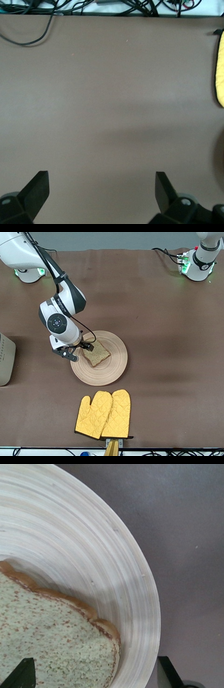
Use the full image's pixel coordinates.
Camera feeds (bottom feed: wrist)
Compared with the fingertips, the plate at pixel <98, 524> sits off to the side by 0.2 cm right.
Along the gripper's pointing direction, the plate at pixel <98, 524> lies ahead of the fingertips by 1.2 cm.
